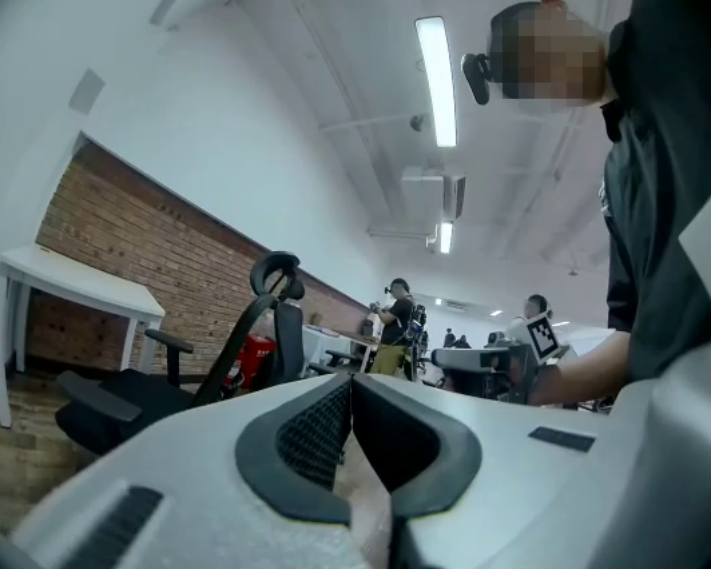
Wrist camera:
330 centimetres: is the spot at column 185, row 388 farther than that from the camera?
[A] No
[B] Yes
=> [A]
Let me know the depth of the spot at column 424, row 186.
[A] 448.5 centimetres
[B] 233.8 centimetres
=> [B]
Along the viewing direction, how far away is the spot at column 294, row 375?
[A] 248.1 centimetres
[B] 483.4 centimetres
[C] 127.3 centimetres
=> [C]
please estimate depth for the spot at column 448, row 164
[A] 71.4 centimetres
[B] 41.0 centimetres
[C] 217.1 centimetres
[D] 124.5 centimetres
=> [C]
